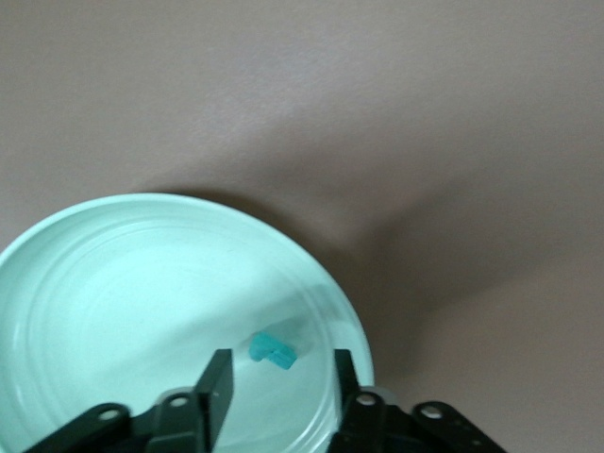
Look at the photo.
measured depth of pixel (97, 179) = 17.8 centimetres.
distance from camera to pixel (151, 362) = 19.4 centimetres.
farther from camera (pixel (33, 211) vs pixel (125, 424)) = Pixel (33, 211).
depth reading for pixel (202, 87) = 16.7 centimetres.
sensor-to-pixel (31, 101) distance = 17.0 centimetres.
pixel (26, 109) depth = 17.1 centimetres.
